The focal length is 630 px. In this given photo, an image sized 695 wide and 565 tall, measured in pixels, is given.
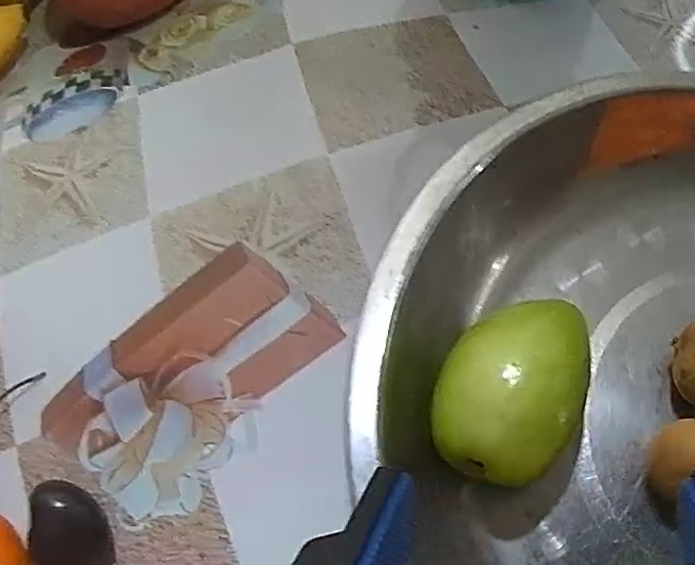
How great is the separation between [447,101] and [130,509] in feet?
0.58

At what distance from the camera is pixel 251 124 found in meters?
0.23

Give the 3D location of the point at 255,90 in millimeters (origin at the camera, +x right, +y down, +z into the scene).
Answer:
(-39, -74, 239)

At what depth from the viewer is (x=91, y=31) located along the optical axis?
0.28m

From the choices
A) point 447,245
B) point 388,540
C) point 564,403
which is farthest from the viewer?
point 447,245

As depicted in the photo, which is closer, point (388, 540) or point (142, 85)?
point (388, 540)

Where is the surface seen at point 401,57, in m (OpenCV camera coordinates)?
(0.018, -0.090, 0.241)

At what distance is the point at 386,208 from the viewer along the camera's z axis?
0.21 metres

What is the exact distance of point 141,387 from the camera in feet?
0.62

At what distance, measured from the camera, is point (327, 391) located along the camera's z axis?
0.605 ft

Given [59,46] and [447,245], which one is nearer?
[447,245]

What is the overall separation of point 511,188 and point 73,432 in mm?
158

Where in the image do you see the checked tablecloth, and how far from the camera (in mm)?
(203, 169), 224 mm

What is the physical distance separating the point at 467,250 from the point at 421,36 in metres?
0.12

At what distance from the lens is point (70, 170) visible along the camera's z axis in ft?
0.76

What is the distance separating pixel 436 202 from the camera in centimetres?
17.1

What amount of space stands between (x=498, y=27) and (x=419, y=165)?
84 mm

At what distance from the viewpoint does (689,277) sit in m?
0.19
